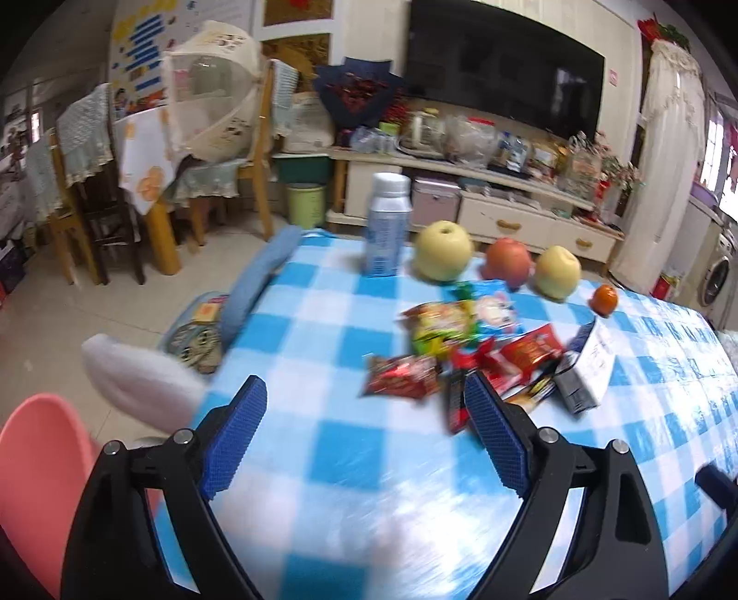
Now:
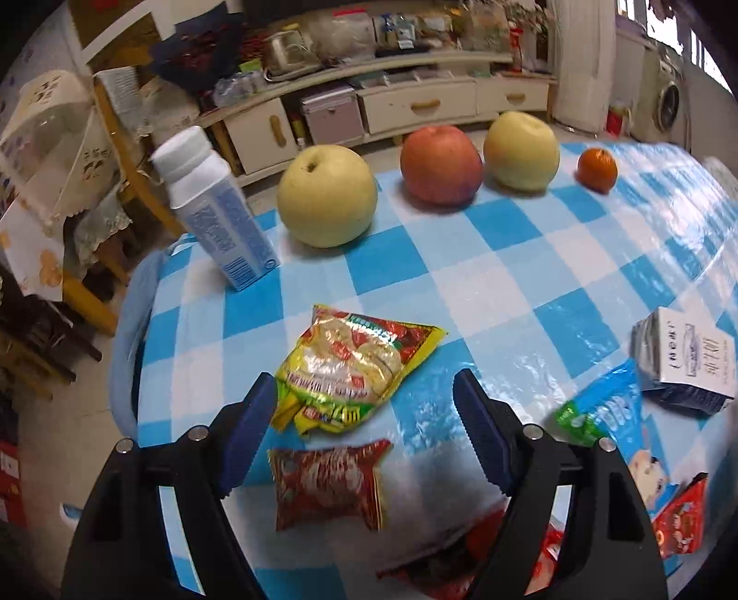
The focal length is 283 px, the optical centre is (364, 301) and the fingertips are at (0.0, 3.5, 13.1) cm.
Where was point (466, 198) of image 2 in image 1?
[514, 287]
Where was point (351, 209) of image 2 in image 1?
[456, 264]
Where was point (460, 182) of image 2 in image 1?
[514, 276]
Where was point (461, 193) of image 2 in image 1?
[512, 283]
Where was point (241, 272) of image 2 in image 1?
[380, 265]
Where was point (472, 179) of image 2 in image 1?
[521, 278]
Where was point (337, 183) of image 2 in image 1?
[456, 247]
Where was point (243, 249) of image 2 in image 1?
[391, 254]
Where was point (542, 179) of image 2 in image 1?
[563, 292]
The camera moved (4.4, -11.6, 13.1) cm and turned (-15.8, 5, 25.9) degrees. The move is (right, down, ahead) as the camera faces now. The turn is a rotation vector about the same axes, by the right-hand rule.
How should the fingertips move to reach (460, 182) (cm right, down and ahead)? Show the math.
In image 1: (514, 276)
Lens distortion: too large to triangulate
Depth by eye ≈ 20.5 cm
Right of the camera ≈ 7.7 cm
Down from the camera ≈ -9.6 cm
Offset = (right, down, depth) - fingertips = (7.7, -9.6, 20.5) - (0.0, 3.5, 13.1) = (7.7, -13.1, 7.4) cm
Between the fingers? no
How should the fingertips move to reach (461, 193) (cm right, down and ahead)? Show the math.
In image 1: (512, 283)
Lens distortion: too large to triangulate
Depth by eye ≈ 21.5 cm
Right of the camera ≈ 8.0 cm
Down from the camera ≈ -9.0 cm
Offset = (right, down, depth) - fingertips = (8.0, -9.0, 21.5) - (0.0, 3.5, 13.1) = (8.0, -12.5, 8.4) cm
Between the fingers? no
